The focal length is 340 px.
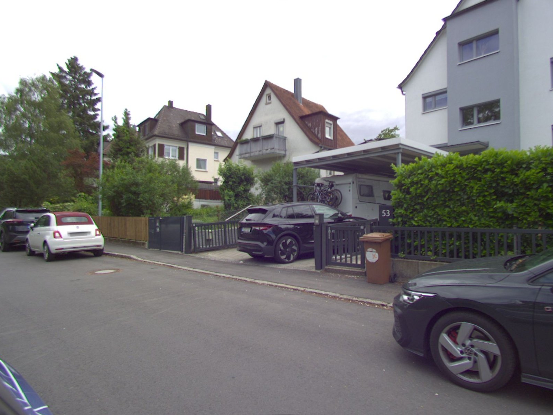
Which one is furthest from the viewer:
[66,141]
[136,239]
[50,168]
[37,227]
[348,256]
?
[66,141]

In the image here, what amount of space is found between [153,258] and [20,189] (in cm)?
2132

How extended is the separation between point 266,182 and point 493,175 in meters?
13.2

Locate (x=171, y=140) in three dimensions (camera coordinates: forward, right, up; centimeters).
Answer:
(3362, -1017, 628)

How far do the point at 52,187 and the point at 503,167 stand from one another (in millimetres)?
36111

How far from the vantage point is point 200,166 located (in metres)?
36.1

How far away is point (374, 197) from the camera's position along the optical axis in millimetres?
14407

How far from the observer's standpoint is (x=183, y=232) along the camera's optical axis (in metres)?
11.6

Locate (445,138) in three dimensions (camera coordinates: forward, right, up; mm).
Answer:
(17186, 8558, 3412)

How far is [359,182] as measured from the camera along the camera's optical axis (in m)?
13.9

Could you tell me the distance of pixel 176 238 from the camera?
11921 millimetres

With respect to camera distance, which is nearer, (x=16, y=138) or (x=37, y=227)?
(x=37, y=227)

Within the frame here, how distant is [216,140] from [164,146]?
6.31 meters

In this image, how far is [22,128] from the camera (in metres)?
37.3

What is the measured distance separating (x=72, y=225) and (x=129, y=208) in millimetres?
3846

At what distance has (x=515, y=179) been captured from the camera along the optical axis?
5512 mm

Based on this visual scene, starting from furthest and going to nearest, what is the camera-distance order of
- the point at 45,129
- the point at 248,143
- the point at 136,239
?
the point at 45,129 > the point at 248,143 > the point at 136,239

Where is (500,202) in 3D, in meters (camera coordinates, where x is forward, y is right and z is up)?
(5.73, 3.80, 0.08)

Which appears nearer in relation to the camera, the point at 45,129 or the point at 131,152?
the point at 131,152

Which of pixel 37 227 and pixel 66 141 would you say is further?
pixel 66 141

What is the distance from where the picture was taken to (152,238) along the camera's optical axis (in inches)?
514

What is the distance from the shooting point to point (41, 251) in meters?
11.0

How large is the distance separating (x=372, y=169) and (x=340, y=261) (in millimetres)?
8104
